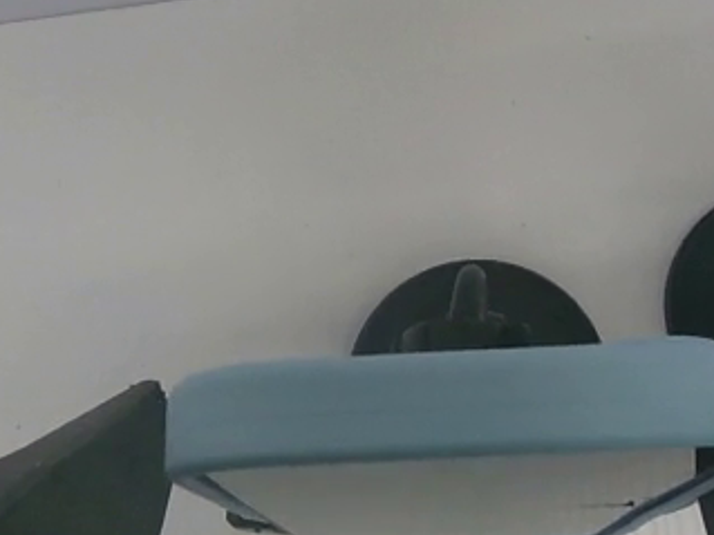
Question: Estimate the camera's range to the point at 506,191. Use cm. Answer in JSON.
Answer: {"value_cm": 39.3}

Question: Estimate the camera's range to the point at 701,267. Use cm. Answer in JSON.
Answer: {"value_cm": 36.3}

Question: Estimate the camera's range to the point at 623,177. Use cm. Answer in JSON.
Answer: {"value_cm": 38.8}

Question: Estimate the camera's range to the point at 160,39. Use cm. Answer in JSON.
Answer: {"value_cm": 43.2}

